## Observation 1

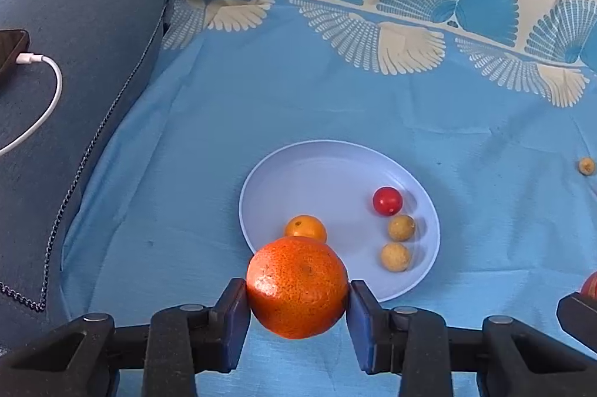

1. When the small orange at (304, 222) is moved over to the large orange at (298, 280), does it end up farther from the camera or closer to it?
closer
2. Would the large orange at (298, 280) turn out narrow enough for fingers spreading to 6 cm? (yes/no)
yes
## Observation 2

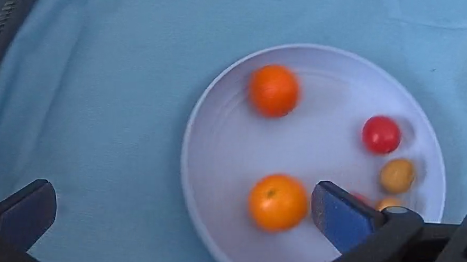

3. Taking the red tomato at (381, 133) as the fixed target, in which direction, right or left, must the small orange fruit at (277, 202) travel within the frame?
right
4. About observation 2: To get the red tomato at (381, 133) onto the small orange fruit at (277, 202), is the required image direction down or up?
down
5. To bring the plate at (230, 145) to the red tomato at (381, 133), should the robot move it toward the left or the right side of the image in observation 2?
right
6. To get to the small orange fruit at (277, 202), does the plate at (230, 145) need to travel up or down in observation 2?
down
